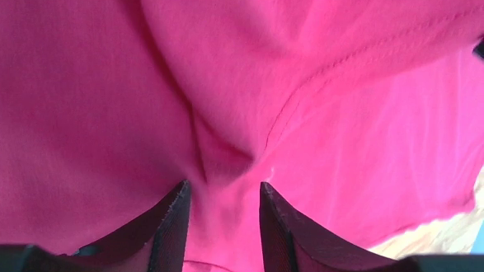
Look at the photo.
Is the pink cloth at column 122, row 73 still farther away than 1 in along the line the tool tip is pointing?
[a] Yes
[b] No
[b]

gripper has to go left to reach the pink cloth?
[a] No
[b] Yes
[b]

